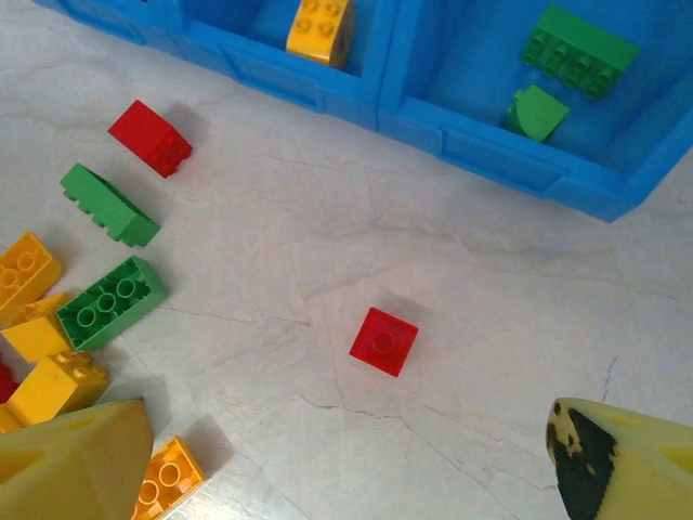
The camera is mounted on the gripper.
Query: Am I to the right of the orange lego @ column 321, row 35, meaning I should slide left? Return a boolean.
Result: true
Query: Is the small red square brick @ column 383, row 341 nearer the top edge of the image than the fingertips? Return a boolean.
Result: true
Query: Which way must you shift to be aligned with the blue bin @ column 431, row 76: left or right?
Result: right
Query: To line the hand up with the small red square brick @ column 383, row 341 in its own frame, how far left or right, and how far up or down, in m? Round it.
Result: right 0.02, down 0.08
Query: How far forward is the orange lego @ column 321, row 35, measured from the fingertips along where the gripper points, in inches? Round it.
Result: 10
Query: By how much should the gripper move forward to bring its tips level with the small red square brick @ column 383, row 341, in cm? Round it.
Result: 14
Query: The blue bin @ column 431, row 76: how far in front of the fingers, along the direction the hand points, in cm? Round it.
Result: 25
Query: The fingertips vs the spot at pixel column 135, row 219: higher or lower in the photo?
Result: lower
